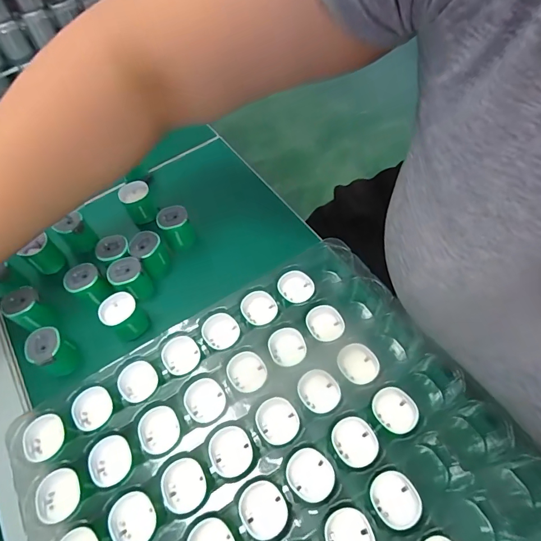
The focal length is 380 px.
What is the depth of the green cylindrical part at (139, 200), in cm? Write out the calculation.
Opposite edges: (130, 182), (144, 225)
Real size: about 4.7 cm
Size in the image = sqrt((144 - 130)^2 + (225 - 182)^2) = 45 px
Depth = focal length * real size / size in the image = 380 * 4.7 / 45 = 39.7 cm
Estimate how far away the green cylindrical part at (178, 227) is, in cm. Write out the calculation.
Opposite edges: (168, 206), (183, 249)
Real size: about 4.5 cm
Size in the image = sqrt((183 - 168)^2 + (249 - 206)^2) = 46 px
Depth = focal length * real size / size in the image = 380 * 4.5 / 46 = 37.2 cm
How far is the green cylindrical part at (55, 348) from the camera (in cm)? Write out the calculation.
Opposite edges: (24, 353), (79, 353)
Real size: about 4.6 cm
Size in the image = 79 - 24 = 55 px
Depth = focal length * real size / size in the image = 380 * 4.6 / 55 = 31.8 cm
